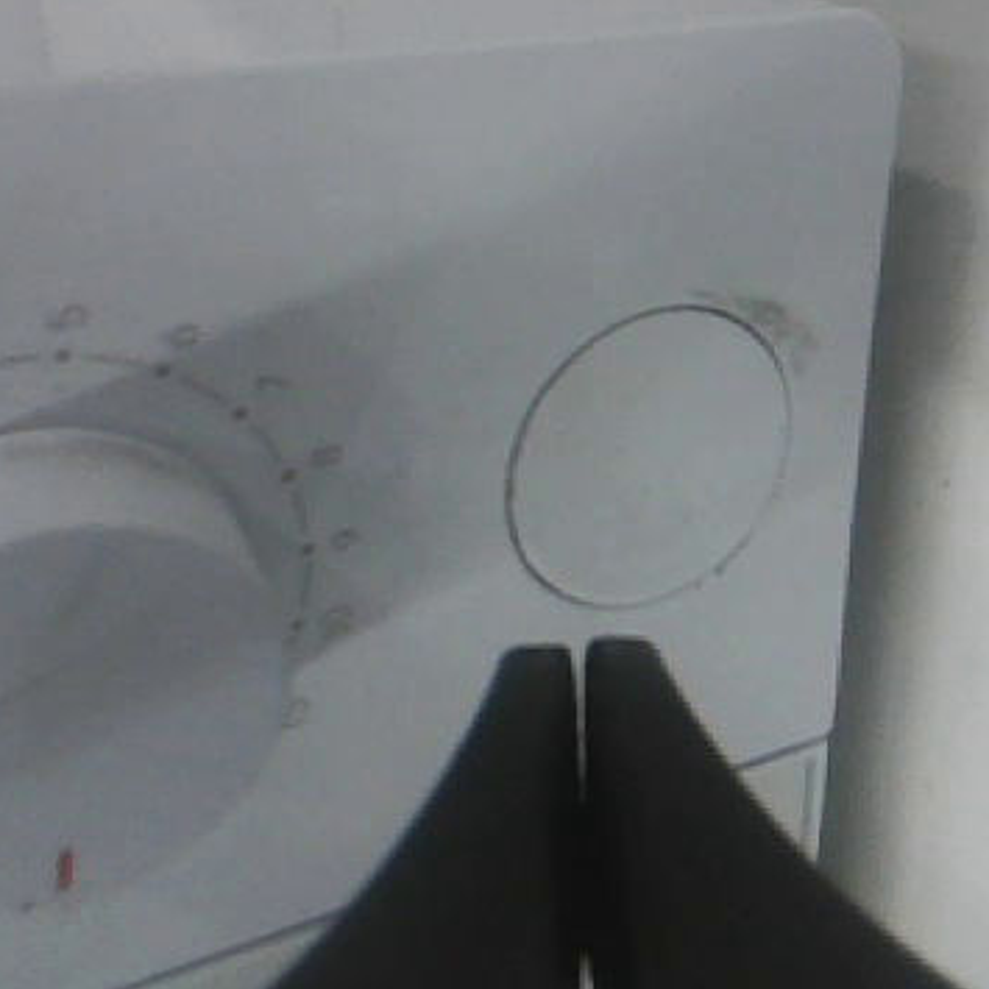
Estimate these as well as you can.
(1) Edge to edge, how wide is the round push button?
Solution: 3.6cm
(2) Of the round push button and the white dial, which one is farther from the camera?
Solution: the round push button
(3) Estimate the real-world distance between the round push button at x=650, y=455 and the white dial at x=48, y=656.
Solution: 6.5cm
